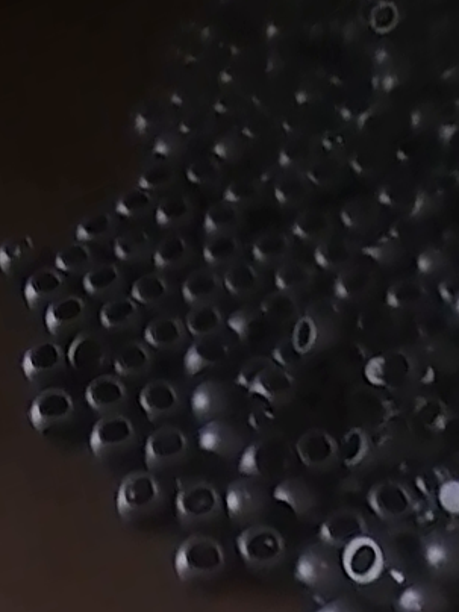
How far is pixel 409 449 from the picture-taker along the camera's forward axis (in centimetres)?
26.3

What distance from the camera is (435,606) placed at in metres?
0.241

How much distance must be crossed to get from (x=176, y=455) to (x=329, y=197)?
0.110m

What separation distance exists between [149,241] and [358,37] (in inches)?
4.46

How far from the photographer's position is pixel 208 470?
0.865ft

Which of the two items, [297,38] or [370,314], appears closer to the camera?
[370,314]

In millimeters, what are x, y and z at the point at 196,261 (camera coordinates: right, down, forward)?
(-11, -15, 302)

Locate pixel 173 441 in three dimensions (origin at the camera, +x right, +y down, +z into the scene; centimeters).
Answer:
(-1.6, 3.9, 26.6)

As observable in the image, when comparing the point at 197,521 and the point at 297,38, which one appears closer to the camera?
the point at 197,521

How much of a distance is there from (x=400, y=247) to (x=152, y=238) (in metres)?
0.081

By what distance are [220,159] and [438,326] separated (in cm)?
9.6

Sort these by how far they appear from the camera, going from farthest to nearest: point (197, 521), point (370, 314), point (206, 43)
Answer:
1. point (206, 43)
2. point (370, 314)
3. point (197, 521)

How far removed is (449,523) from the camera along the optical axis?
9.93 inches

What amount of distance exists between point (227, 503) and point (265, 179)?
0.120 metres

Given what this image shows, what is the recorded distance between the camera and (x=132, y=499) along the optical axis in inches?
10.34

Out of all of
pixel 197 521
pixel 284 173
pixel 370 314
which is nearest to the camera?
pixel 197 521

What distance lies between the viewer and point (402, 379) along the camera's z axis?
268mm

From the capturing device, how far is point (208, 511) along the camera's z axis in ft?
0.843

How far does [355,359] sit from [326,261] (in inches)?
1.54

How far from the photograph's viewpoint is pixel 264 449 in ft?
0.870

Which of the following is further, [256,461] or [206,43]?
[206,43]

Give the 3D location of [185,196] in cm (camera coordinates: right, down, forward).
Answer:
(-1.5, -3.7, 31.5)

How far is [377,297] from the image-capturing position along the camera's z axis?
0.297 metres
